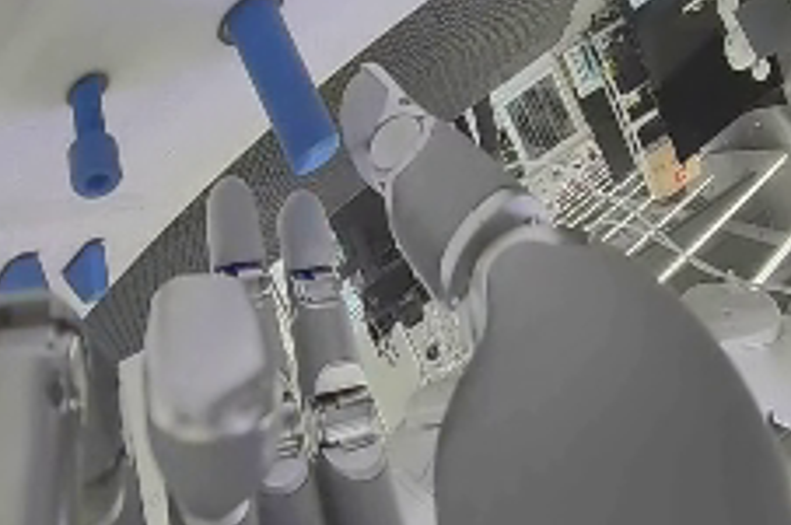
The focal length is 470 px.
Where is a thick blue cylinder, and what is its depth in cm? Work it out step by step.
Pixel: (257, 26)
Opposite edges: (244, 1), (323, 161)
Span in the image = √((323 − 244)² + (161 − 1)²) = 178 px
True span ≈ 4.7 cm
Depth = focal length × true span ÷ span in the image = 470 × 4.7 ÷ 178 = 12.4 cm
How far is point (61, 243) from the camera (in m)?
0.16
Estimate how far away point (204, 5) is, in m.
0.11
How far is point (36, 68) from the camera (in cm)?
8.2
